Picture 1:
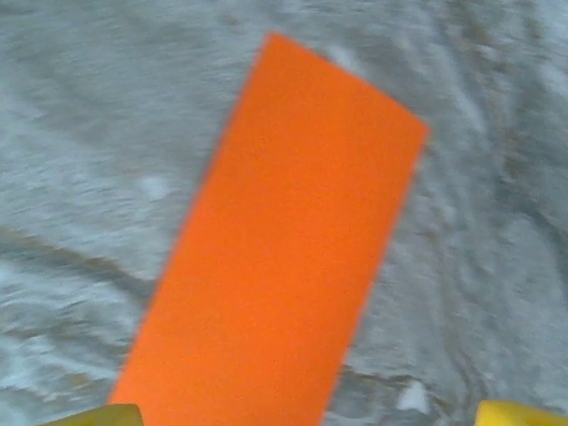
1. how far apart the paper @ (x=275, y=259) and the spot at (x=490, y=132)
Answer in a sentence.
The distance of the paper @ (x=275, y=259) from the spot at (x=490, y=132) is about 15.4 centimeters.
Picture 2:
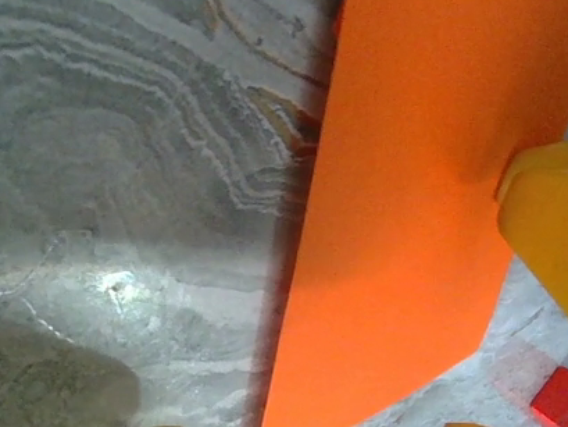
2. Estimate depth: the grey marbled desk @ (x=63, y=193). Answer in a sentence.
Measured from the camera, the grey marbled desk @ (x=63, y=193) is 6.8 centimeters away.
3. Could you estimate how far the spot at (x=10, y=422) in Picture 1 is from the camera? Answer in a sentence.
The depth at the spot at (x=10, y=422) in Picture 1 is 18.5 centimeters.
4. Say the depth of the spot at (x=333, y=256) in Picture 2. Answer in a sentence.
The distance from the camera to the spot at (x=333, y=256) in Picture 2 is 10.9 centimeters.
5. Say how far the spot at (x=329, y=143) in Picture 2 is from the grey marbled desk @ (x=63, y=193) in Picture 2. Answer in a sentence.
A straight line from the spot at (x=329, y=143) in Picture 2 to the grey marbled desk @ (x=63, y=193) in Picture 2 would be 4.4 centimeters long.
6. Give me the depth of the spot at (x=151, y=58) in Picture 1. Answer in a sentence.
The distance from the camera to the spot at (x=151, y=58) in Picture 1 is 21.0 centimeters.
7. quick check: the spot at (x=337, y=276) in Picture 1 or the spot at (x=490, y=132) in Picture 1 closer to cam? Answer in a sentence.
Of the spot at (x=337, y=276) in Picture 1 and the spot at (x=490, y=132) in Picture 1, the shallower in depth is the spot at (x=337, y=276) in Picture 1.
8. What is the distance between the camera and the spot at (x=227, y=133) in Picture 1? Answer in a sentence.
The camera sees the spot at (x=227, y=133) in Picture 1 at a depth of 22.3 centimeters.
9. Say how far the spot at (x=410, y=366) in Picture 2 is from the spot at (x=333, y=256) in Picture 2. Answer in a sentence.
The vector from the spot at (x=410, y=366) in Picture 2 to the spot at (x=333, y=256) in Picture 2 has a length of 6.6 centimeters.
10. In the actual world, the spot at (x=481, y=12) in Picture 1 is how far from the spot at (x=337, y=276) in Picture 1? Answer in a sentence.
The straight-line distance between the spot at (x=481, y=12) in Picture 1 and the spot at (x=337, y=276) in Picture 1 is 17.7 centimeters.
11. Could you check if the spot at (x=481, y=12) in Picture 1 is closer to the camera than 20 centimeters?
No
